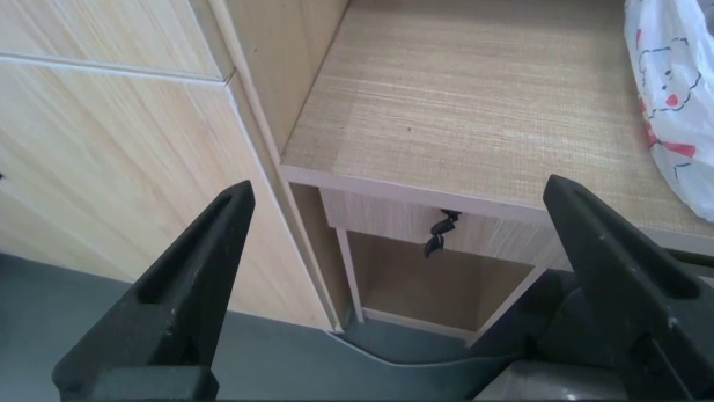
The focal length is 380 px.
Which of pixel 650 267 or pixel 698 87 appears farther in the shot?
pixel 698 87

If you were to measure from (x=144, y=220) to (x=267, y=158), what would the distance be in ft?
0.872

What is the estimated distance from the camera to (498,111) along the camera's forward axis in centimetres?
37.7

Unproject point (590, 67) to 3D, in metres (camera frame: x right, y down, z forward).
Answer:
(0.254, -0.145, 0.409)

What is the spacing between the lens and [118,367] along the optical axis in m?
0.066

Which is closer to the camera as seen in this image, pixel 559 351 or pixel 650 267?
pixel 650 267

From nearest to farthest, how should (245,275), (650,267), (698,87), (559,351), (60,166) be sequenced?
(650,267), (698,87), (60,166), (245,275), (559,351)

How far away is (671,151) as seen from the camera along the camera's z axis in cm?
30.8

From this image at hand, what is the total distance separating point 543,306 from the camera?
3.052ft

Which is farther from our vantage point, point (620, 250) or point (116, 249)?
point (116, 249)

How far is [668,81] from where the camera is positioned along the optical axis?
12.02 inches

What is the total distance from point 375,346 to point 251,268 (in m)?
0.451

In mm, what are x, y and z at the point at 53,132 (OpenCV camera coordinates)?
(-283, -64, 356)

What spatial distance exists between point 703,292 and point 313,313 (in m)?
0.719

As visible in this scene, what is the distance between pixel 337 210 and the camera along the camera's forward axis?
0.426 meters

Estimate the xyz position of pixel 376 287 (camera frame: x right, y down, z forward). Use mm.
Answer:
(45, 197, 856)

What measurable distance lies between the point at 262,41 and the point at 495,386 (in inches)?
33.14

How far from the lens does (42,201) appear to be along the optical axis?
1.707 ft

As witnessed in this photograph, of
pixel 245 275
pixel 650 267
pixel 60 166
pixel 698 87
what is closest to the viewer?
pixel 650 267

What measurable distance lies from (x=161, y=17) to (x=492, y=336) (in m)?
0.918

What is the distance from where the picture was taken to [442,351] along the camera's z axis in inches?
35.11

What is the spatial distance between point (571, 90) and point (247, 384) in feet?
2.878

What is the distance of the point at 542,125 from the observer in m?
0.366
